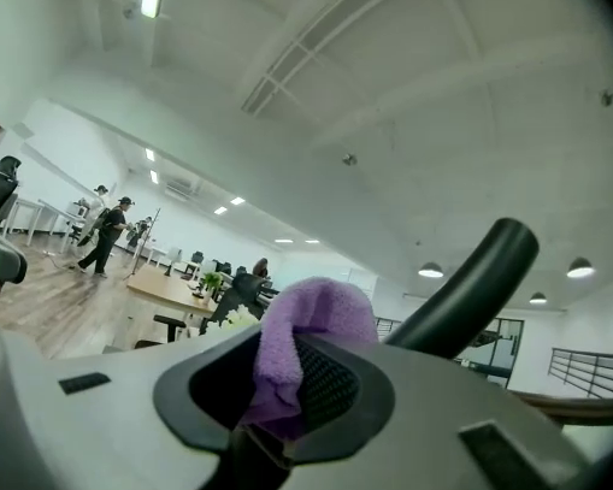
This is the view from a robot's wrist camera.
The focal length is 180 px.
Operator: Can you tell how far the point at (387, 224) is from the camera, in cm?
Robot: The depth is 432.9 centimetres.
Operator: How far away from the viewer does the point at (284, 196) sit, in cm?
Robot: That's 285.0 centimetres.
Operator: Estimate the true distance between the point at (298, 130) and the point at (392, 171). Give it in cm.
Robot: Close to 172.9 centimetres.
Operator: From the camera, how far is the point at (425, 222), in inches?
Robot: Estimated at 146.0 inches.
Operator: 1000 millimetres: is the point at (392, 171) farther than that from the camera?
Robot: Yes.
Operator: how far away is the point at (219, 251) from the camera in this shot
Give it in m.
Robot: Around 5.718 metres.
